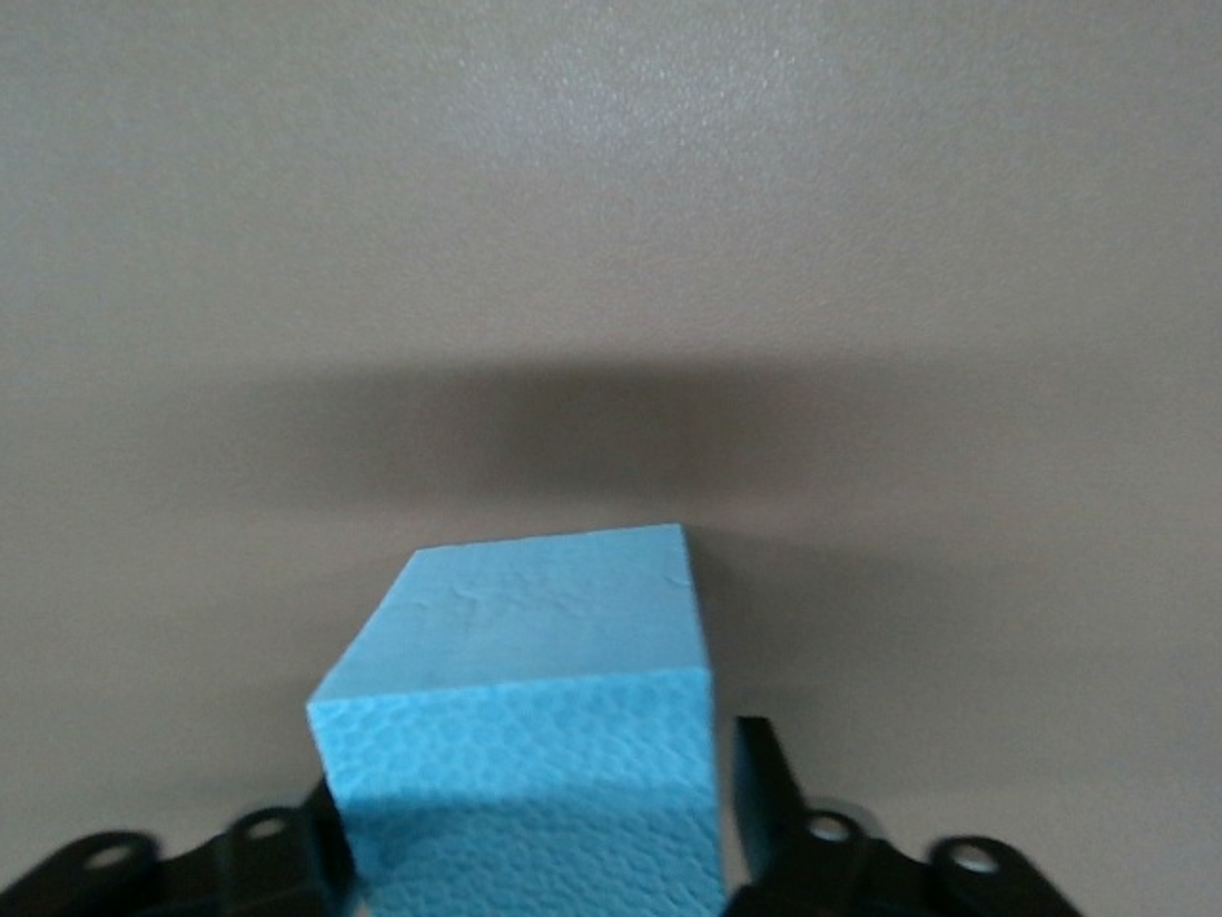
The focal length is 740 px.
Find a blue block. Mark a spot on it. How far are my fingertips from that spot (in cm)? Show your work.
Where the fingertips would meet: pixel (570, 746), depth ≈ 16.4 cm
Blue block: pixel (510, 725), depth ≈ 10.6 cm
Forward = object depth - fingertip depth = 10.6 - 16.4 = -5.8 cm
Right of the fingertips ≈ -0.5 cm
Down from the fingertips ≈ -2.5 cm
Total distance = sqrt(forward^2 + right^2 + down^2) = sqrt((-5.8)^2 + (-0.5)^2 + (-2.5)^2) = 6.3 cm
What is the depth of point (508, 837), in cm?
11.2
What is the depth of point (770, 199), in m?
0.14
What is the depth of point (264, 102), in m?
0.13
